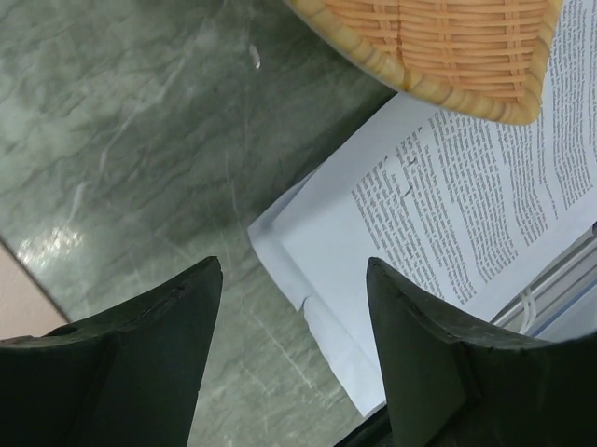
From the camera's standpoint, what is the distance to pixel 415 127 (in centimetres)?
19.9

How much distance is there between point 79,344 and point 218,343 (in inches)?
5.48

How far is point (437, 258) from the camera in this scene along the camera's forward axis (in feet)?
0.84

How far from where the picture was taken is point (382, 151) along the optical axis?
195 millimetres

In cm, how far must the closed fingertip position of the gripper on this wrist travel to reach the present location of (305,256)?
5.0

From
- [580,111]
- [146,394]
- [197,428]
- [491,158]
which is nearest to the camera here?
[146,394]

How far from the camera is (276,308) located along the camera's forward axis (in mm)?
204

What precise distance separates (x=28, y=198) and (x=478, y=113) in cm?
18.4

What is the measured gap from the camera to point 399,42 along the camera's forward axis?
0.15 m

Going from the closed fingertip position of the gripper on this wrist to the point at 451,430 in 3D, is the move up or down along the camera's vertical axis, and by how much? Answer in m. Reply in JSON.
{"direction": "down", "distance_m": 0.021}

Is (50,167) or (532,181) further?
(532,181)

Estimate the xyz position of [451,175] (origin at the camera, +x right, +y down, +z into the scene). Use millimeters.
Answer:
(92, -29, 232)

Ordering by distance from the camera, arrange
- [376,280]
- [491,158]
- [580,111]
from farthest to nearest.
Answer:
[580,111]
[491,158]
[376,280]

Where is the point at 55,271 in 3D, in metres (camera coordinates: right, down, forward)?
(-0.098, 0.019, 0.142)

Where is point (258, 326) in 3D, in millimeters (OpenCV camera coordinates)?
(-26, 58, 203)

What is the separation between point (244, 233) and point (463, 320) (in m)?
0.12

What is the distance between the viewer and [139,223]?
151 millimetres

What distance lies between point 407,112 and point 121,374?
17.4 cm

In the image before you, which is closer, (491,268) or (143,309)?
(143,309)

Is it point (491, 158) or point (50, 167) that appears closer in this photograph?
point (50, 167)

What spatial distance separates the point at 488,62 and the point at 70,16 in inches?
6.66

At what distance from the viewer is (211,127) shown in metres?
0.15

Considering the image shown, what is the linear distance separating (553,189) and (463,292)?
0.377 ft

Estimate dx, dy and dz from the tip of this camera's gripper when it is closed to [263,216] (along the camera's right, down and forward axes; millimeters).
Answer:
(-15, -21, 28)

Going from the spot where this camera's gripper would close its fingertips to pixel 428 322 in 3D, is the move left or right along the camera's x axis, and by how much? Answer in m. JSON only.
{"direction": "right", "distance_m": 0.033}

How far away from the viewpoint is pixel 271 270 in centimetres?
19.2

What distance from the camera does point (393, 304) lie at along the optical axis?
0.338 feet
